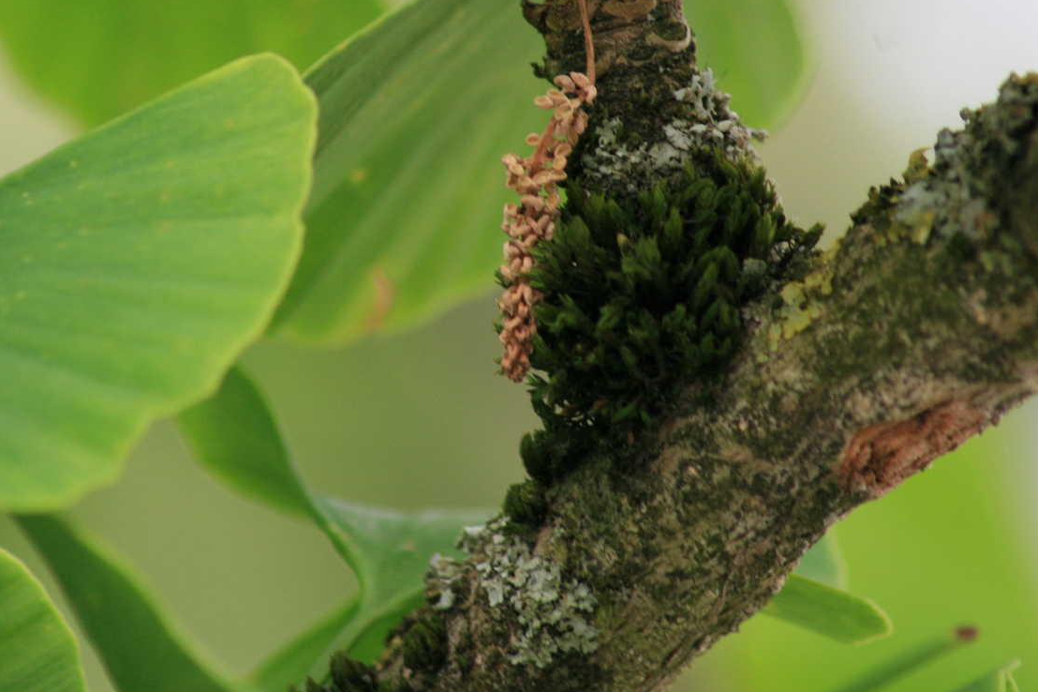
- length (the moss clump on branch at (650, 292)): 2.3 cm
- which farther the moss clump on branch at (650, 292) or the ginkgo leaf at (345, 523): the ginkgo leaf
- distance the moss clump on branch at (650, 292) to the ginkgo leaf at (345, 523): 4.3 cm
- sensor-to-pale green lichen at (674, 142) distance: 8.9 cm
- the moss clump on branch at (650, 292) width estimate: 1.4 cm
